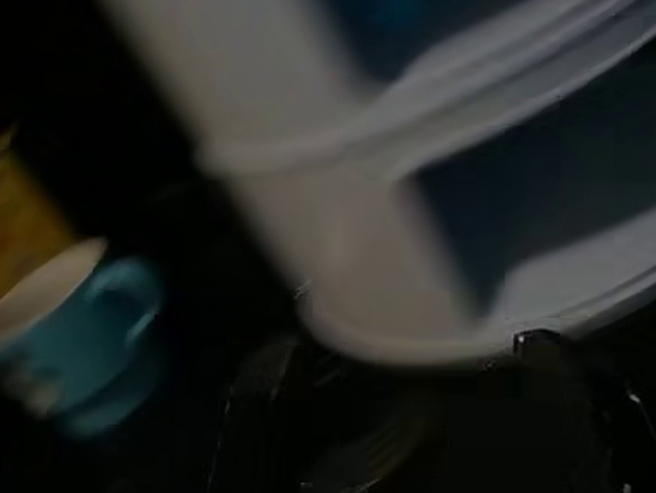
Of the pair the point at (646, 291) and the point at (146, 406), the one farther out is the point at (146, 406).
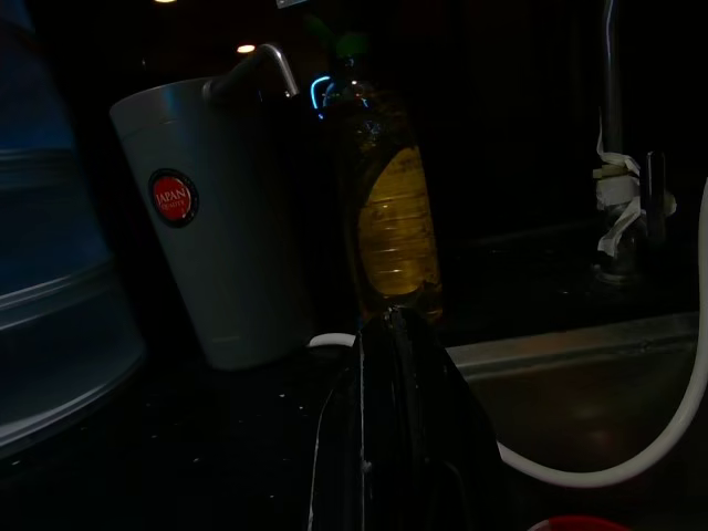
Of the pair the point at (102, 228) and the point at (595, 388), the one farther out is the point at (102, 228).
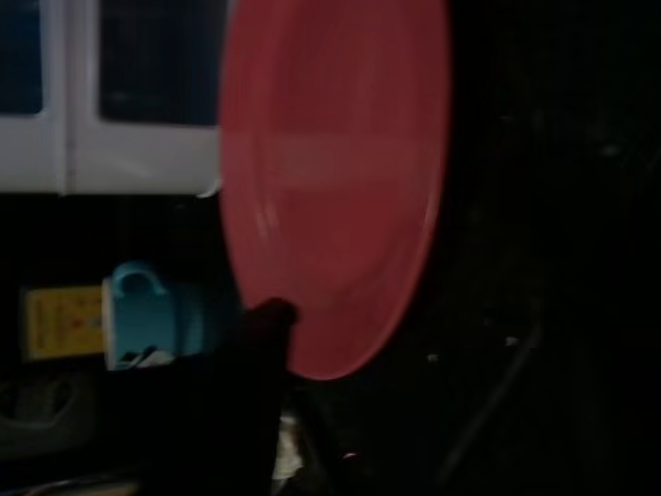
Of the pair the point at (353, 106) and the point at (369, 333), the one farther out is the point at (353, 106).
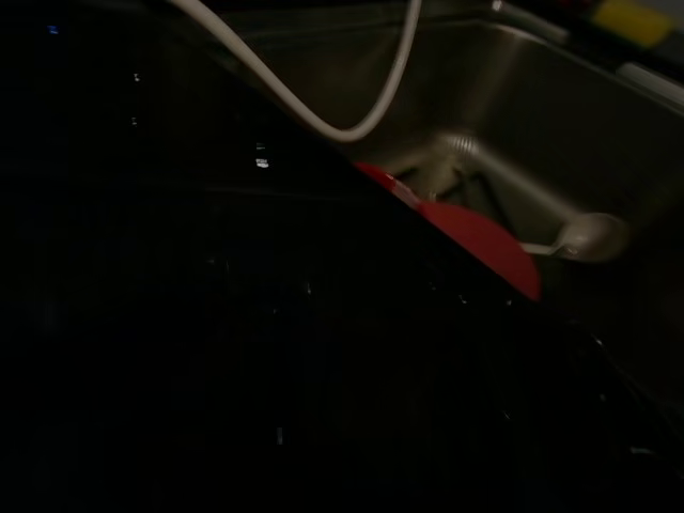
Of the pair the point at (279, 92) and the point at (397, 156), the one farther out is the point at (397, 156).
